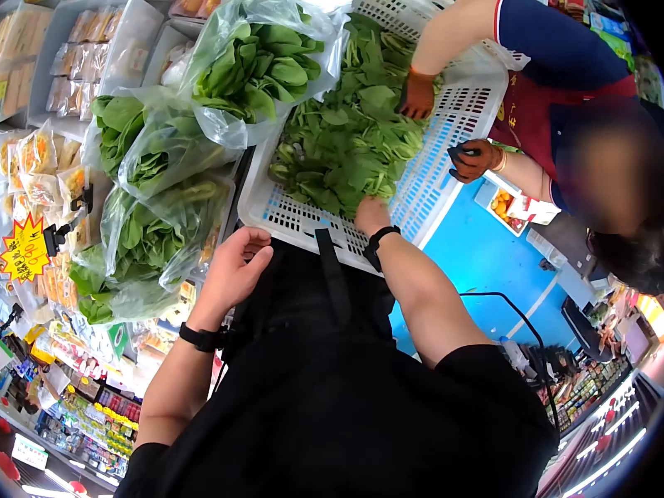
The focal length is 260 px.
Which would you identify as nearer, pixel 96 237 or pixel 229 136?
pixel 229 136

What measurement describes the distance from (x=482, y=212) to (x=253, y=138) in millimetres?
1786

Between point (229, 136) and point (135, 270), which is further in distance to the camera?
point (135, 270)

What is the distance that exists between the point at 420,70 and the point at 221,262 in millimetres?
528

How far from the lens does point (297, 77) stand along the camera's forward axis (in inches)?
11.65

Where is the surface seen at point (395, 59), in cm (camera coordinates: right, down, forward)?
(18.6, -49.7, 52.6)

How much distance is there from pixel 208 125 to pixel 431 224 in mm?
487

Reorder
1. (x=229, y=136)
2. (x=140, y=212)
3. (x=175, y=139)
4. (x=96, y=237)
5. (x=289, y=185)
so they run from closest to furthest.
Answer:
(x=229, y=136) → (x=175, y=139) → (x=140, y=212) → (x=96, y=237) → (x=289, y=185)

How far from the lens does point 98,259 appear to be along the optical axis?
0.349 m

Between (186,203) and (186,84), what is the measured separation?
0.751ft

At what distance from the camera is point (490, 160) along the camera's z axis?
424mm

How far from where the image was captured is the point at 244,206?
493mm

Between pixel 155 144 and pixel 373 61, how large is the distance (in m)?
0.551

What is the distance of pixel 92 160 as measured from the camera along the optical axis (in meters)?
0.283

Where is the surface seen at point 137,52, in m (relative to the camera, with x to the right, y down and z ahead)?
(-0.357, -0.374, 0.261)

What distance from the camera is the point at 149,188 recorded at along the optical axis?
0.956 ft

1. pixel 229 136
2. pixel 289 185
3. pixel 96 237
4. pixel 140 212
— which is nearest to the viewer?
pixel 229 136

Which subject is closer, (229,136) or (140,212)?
(229,136)

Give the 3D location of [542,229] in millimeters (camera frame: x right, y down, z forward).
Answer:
(1728, -129, 1546)

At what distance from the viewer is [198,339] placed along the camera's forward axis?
1.078 ft

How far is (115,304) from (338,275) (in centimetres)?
46.3

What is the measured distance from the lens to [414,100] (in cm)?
47.2

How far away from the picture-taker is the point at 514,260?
1.914m
